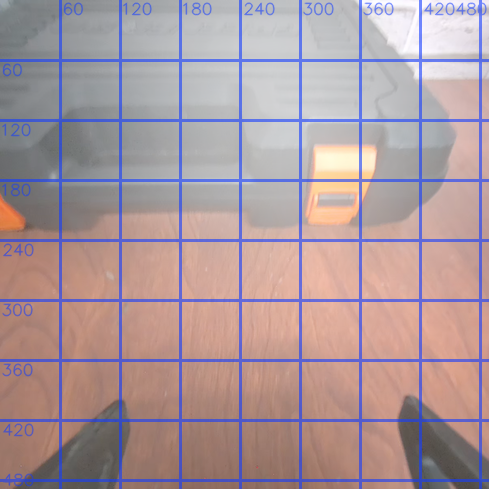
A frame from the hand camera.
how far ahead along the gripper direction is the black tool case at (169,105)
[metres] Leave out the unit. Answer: 0.128
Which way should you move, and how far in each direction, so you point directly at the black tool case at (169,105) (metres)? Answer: 0.061 left; 0.086 up
